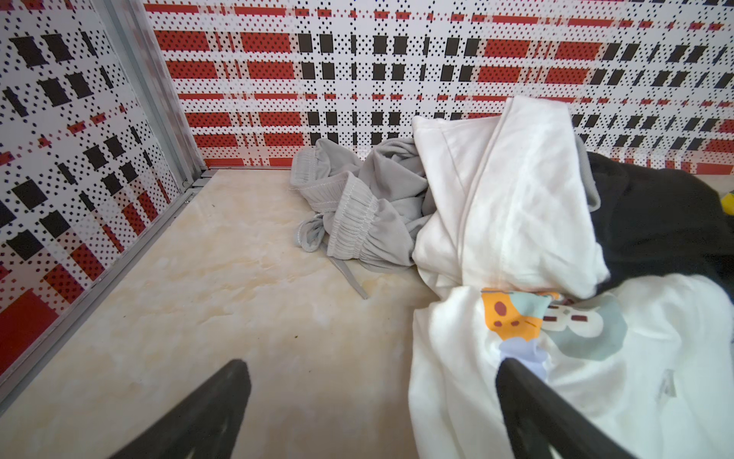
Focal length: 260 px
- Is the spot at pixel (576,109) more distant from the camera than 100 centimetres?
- No.
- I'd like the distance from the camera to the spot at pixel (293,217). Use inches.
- 13.6 inches.
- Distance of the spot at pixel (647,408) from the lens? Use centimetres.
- 13.3 centimetres.
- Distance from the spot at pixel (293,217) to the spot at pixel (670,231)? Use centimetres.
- 35.8 centimetres.
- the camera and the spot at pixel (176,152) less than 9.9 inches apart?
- No.
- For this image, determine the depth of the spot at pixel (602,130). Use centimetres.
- 48.8 centimetres.
